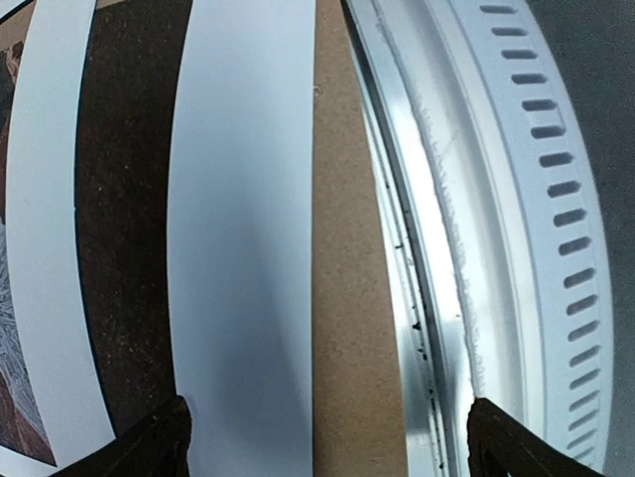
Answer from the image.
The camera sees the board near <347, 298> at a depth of 0.104 metres.
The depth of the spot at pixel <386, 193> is 0.105 metres.
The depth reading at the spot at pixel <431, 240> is 0.104 metres.
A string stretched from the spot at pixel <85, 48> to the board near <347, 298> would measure 0.154 metres.
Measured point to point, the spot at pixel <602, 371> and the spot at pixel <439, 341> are 0.085 metres apart.
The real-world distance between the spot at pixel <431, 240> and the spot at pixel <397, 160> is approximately 0.028 metres.
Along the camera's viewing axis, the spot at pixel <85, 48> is 0.103 metres out.
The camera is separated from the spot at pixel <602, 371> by 0.103 metres.
